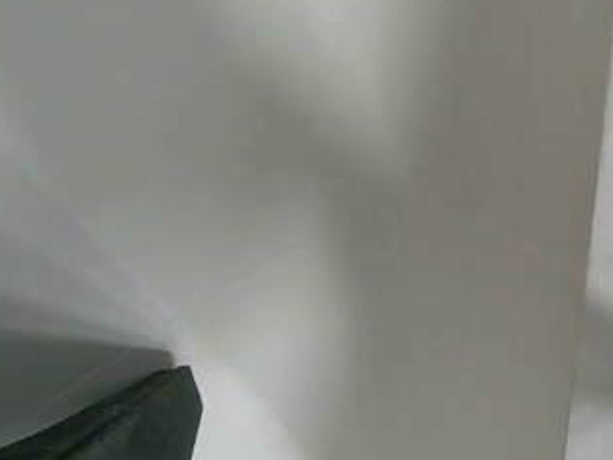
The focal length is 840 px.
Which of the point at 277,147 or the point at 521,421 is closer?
the point at 277,147

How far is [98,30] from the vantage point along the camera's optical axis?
10.8cm

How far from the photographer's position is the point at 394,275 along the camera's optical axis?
15.4 cm

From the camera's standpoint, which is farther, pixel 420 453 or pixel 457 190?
pixel 420 453

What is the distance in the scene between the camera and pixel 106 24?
10.8cm

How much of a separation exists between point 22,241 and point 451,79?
69 millimetres

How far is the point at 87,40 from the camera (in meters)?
0.108

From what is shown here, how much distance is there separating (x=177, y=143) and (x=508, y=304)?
0.067m

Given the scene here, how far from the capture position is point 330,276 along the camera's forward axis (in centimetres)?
15.3

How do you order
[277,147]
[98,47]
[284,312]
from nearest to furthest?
1. [98,47]
2. [277,147]
3. [284,312]

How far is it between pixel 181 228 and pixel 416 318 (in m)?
0.049

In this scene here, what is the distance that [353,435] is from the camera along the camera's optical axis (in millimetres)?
174

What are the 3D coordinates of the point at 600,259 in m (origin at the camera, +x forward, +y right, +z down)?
(0.147, 0.053, 0.005)

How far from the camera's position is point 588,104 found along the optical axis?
14.0 cm

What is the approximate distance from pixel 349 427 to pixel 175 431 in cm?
4.4

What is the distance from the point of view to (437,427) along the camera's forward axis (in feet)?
0.547

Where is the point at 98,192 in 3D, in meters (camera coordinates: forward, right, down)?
(0.121, -0.028, -0.005)

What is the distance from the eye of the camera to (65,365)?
13.3cm

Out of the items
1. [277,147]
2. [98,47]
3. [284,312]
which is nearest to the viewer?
[98,47]

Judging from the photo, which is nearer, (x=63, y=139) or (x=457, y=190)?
(x=63, y=139)

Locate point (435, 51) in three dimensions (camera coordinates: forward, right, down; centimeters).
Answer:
(13.4, 2.1, -2.8)

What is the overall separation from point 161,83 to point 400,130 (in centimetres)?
4.1
